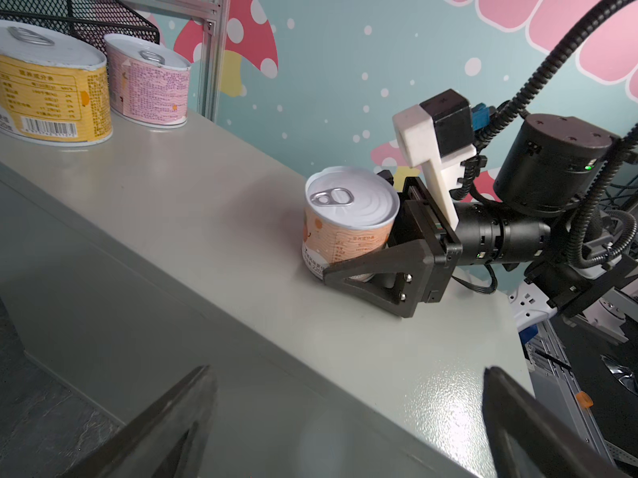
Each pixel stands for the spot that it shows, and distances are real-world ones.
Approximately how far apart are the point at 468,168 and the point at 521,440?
169mm

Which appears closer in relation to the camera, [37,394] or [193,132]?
[193,132]

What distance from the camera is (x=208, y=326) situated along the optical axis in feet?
0.652

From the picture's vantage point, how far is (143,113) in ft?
0.996

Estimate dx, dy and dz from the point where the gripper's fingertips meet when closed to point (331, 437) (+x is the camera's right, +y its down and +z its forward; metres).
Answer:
(0.001, 0.086, 0.103)

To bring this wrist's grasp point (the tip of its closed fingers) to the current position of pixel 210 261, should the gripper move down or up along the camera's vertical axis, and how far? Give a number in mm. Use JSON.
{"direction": "up", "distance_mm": 33}

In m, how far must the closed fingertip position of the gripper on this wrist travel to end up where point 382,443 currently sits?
0.116

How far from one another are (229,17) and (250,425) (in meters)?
0.782

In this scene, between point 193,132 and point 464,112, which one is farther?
point 193,132

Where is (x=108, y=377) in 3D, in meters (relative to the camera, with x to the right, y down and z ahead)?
(-0.239, 0.147, 0.338)

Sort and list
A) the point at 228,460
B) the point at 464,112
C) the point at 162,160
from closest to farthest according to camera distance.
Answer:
1. the point at 464,112
2. the point at 162,160
3. the point at 228,460

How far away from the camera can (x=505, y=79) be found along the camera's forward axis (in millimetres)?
507

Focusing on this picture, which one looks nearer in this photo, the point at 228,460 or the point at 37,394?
the point at 228,460

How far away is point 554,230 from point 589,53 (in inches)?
19.81

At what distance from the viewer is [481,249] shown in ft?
0.711

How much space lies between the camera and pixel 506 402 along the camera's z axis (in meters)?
0.075

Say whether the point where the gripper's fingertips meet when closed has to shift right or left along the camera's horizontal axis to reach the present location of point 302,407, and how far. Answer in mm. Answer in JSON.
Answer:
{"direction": "left", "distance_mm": 20}

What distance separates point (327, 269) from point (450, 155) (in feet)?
0.383

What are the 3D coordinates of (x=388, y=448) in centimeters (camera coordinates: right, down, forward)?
(4.6, 12.9, 17.6)

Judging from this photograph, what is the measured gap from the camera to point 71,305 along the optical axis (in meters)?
0.284

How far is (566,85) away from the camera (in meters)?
0.479

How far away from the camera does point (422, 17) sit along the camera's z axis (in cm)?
51.4

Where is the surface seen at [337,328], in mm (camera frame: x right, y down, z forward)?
(14, 61, 197)

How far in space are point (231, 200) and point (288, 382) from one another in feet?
0.531

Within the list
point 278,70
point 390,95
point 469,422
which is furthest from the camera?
point 278,70

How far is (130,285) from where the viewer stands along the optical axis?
218 mm

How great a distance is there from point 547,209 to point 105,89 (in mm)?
381
